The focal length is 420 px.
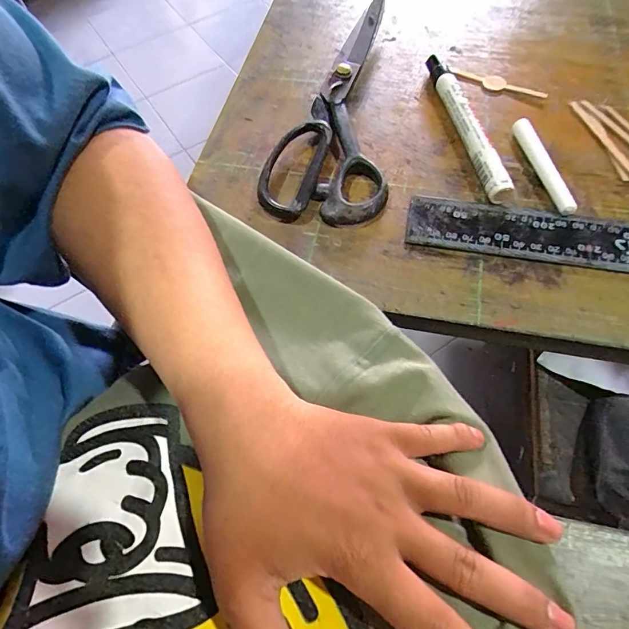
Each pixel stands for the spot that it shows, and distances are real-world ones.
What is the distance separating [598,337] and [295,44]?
0.337m

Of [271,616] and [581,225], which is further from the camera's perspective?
[581,225]

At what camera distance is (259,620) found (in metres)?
0.152

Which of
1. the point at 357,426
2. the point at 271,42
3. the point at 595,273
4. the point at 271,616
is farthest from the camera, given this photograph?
the point at 271,42

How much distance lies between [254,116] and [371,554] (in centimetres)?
30.5

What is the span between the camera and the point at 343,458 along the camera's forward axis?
0.568 feet

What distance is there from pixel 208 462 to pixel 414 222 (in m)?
0.188

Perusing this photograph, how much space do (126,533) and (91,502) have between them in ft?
0.074

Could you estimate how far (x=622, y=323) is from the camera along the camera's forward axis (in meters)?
0.231

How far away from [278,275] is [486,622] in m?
0.190

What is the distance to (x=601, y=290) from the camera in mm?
240

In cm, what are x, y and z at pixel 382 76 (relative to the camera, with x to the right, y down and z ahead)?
(5.6, -19.6, 34.5)

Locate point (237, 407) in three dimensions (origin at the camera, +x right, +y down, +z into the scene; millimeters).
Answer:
(-31, 37, 166)

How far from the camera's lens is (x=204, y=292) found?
195 millimetres

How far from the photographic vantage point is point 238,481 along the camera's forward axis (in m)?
0.159

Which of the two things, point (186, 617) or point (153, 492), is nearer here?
point (186, 617)

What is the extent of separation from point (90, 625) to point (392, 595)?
4.81 inches

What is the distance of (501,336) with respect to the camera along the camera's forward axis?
24.0cm

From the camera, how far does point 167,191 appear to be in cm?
22.2

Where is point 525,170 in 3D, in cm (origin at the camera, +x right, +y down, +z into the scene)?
(14.5, -9.9, 28.7)

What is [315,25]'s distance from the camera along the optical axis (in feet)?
1.272

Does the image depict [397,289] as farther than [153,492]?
Yes

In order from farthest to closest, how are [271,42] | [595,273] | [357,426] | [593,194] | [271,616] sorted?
[271,42] → [593,194] → [595,273] → [357,426] → [271,616]
